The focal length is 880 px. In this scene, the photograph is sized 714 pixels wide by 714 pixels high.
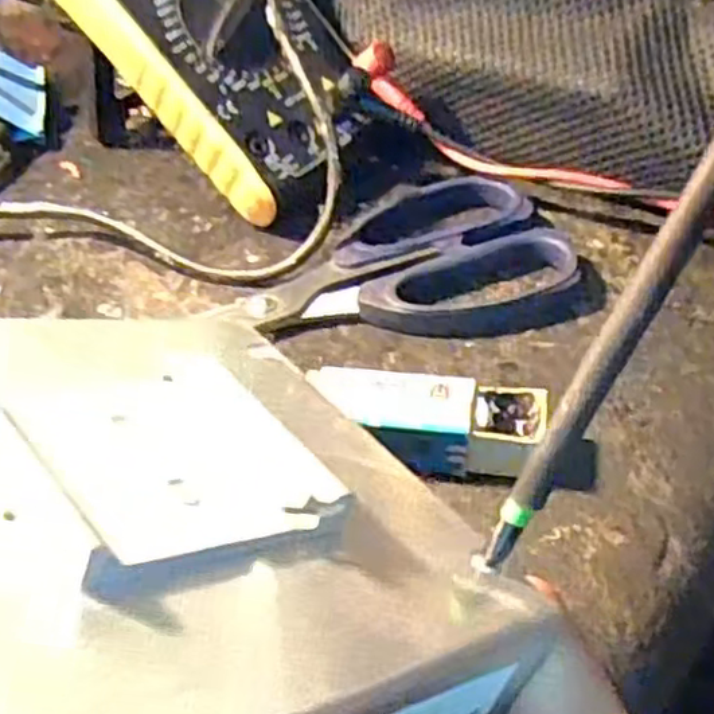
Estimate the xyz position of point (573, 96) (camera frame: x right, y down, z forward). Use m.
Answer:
(0.081, -0.096, 0.339)

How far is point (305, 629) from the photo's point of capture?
0.126 metres

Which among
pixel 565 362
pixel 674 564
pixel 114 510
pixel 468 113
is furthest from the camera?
pixel 468 113

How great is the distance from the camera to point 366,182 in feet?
1.283

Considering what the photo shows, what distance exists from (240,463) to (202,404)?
17 mm

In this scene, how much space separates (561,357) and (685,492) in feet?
0.216

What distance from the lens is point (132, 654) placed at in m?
0.111

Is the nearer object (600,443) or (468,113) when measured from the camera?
(600,443)

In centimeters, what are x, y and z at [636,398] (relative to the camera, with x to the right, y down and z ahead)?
(8.8, 1.3, 27.5)

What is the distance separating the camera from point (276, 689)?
0.374ft

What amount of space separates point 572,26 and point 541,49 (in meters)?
0.013

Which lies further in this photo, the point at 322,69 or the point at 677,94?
the point at 322,69

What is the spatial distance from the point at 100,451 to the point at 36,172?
11.71 inches

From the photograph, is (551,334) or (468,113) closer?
(551,334)

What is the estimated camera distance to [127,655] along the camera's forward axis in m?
0.110

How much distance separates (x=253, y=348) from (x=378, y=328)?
0.358ft

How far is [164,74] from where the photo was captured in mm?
340

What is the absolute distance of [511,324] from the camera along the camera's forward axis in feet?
0.998

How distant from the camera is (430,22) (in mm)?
363

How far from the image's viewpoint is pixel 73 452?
142 millimetres

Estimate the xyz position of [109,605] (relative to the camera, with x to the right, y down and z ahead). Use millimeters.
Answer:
(-33, 33, 116)

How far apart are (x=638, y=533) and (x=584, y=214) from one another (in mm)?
154

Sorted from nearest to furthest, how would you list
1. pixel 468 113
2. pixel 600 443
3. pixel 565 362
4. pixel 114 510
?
pixel 114 510 < pixel 600 443 < pixel 565 362 < pixel 468 113
